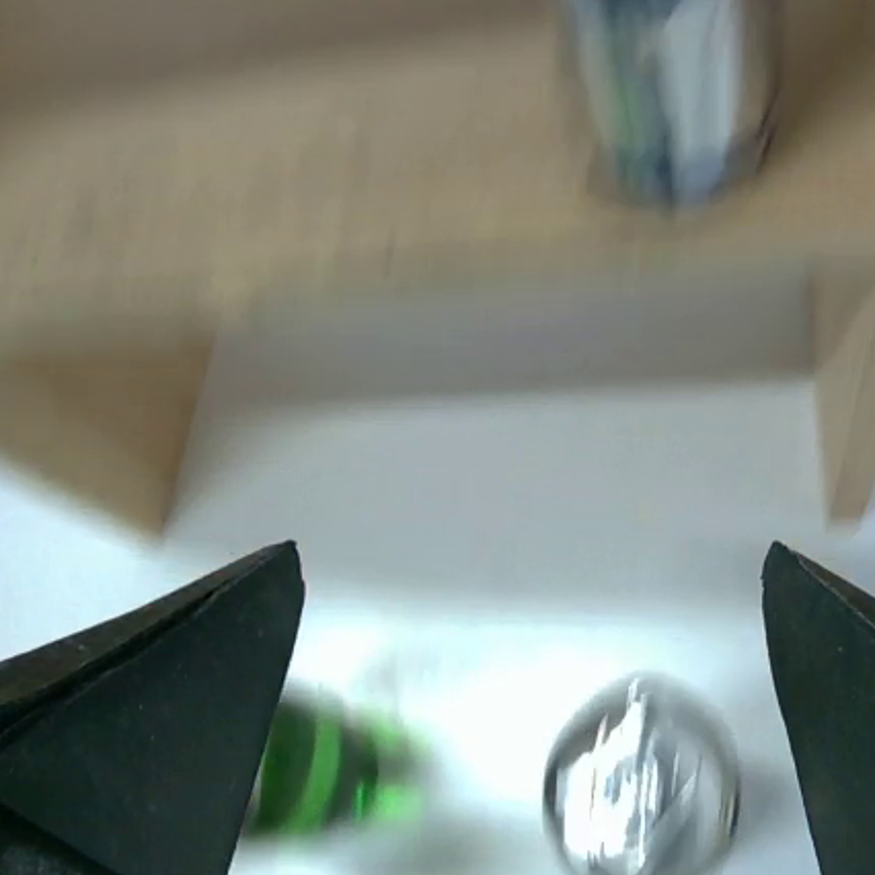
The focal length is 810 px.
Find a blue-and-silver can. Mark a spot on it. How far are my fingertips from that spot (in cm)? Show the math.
Where the fingertips would meet: at (528, 568), depth: about 14.9 cm
Blue-and-silver can: at (674, 56), depth: about 17.5 cm
Ahead = object depth - fingertip depth = 17.5 - 14.9 = 2.6 cm
Right of the fingertips: about 3.1 cm
Down from the fingertips: about -10.8 cm
Straight-line distance = sqrt(ahead^2 + right^2 + down^2) = sqrt(2.6^2 + 3.1^2 + (-10.8)^2) = 11.5 cm
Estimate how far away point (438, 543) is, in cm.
42.7
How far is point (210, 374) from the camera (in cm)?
51.0
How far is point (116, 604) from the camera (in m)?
0.45
